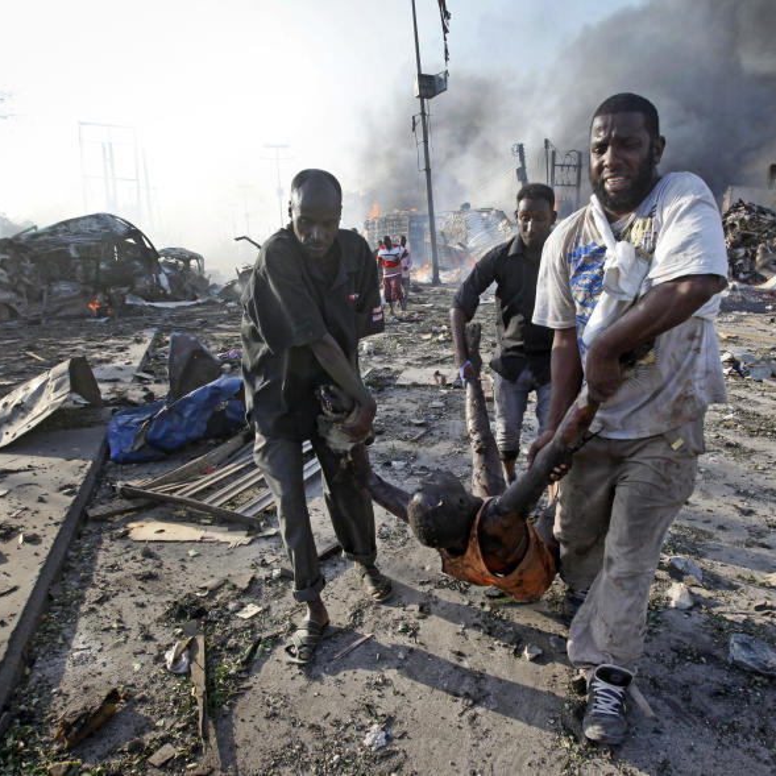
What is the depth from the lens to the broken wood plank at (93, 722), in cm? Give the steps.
Opposite edges: (55, 742), (122, 690)
Physical span parallel to the image plane ≈ 28.5 cm
Span in pixels = √((122 − 55)² + (742 − 690)²) = 85 px
Focal length ≈ 550 px
Depth = focal length × physical span ÷ span in pixels = 550 × 28.5 ÷ 85 = 184.4 cm
